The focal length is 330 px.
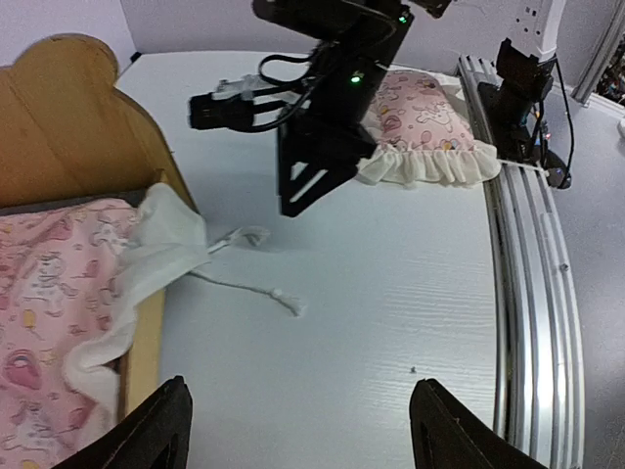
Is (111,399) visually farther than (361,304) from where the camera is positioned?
No

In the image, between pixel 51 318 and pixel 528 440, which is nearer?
pixel 51 318

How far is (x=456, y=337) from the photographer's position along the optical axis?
12.45 inches

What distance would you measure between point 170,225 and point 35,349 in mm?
160

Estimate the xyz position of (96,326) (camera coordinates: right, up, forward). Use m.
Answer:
(-0.160, -0.069, 0.206)

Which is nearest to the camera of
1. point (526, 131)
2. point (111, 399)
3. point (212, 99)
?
point (111, 399)

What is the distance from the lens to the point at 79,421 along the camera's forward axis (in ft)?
0.56

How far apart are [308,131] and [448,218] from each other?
238 mm

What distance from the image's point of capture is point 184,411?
0.285 ft

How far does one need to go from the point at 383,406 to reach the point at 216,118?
0.29 m

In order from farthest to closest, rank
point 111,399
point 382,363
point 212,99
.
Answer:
1. point 382,363
2. point 212,99
3. point 111,399

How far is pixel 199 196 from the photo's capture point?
0.41 m

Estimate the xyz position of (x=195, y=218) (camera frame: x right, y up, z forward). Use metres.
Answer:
(-0.115, 0.015, 0.313)

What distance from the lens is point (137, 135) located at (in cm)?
26.3

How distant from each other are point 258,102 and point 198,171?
210 mm

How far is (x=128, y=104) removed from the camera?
0.763 feet

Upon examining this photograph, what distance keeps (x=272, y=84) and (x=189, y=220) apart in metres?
0.15

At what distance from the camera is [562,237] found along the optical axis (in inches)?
14.35

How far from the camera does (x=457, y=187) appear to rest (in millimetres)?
419

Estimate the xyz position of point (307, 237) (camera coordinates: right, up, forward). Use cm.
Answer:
(-0.6, -0.3, 37.9)

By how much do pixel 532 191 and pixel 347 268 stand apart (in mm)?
300

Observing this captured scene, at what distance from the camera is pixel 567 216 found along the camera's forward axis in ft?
1.26

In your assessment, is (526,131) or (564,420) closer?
(564,420)
